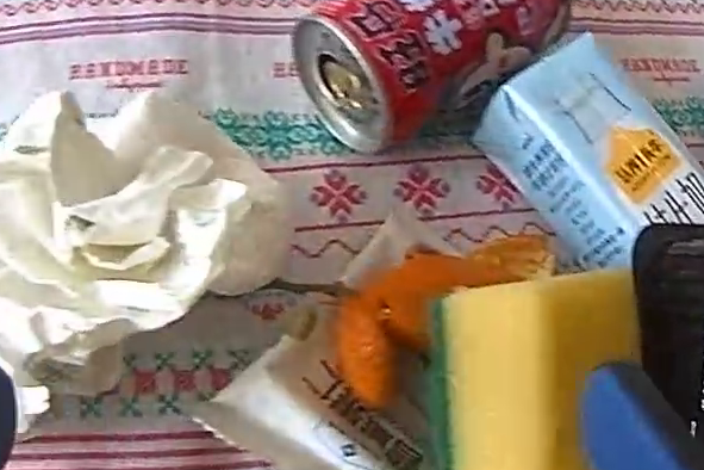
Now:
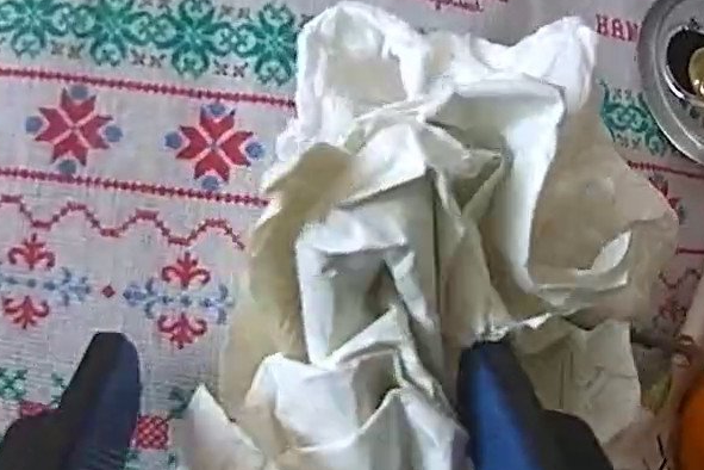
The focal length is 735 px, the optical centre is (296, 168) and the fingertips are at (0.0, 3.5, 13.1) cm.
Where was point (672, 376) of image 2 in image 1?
[316, 314]
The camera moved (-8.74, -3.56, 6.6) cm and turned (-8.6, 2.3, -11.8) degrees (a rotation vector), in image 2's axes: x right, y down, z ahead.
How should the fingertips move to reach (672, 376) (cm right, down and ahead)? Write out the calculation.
Same point in image 1: (316, 314)
Lens distortion: too large to triangulate
Estimated depth ≈ 13.7 cm
Right of the camera ≈ 8.0 cm
Down from the camera ≈ 4.4 cm
Offset = (right, down, depth) - fingertips = (8.0, 4.4, 13.7) - (0.0, 3.5, 13.1) = (8.0, 0.9, 0.6) cm
Between the fingers? no
